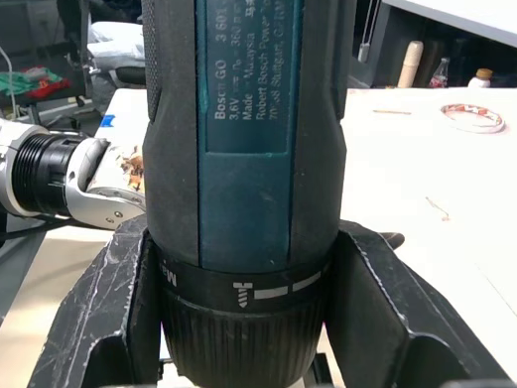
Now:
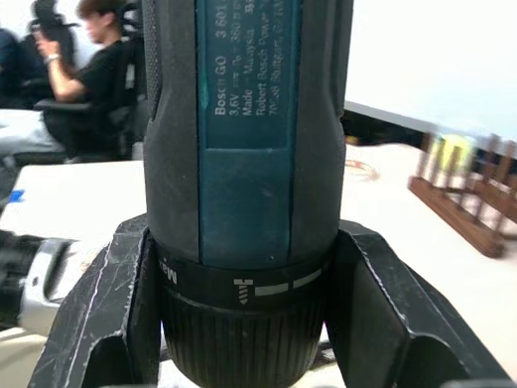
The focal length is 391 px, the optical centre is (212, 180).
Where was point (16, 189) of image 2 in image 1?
[110, 111]
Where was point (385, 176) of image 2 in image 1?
[515, 128]
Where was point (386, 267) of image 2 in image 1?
on the gripper
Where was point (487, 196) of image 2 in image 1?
out of view
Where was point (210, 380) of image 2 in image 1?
on the gripper
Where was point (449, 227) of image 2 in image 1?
out of view
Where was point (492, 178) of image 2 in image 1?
out of view
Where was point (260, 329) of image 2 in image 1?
on the gripper
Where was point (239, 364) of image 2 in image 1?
on the gripper
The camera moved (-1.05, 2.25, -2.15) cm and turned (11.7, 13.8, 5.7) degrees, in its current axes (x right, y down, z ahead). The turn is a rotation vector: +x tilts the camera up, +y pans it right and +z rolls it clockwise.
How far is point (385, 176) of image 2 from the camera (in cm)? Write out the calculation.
Match in image 1: (515, 128)
Lens distortion: small
Without the rotation = (515, 128) rotated by (-11.7, -13.8, -5.7) degrees = (382, 189)
Shift in y = 189 - 176 = 13 px
Pixels from centre = 189 - 180 = 9 px
Depth = (focal length × move down - pixels from centre × move ahead) / shift = (391 × 2.25 - 9 × (-2.15)) / 13 = (879.75 - (-19.35)) / 13 = 899.1 / 13 = 69.2 cm
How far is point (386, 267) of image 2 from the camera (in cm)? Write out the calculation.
Match in image 1: it moves with the camera, so can't triangulate
Depth by eye ≈ 6.5 cm
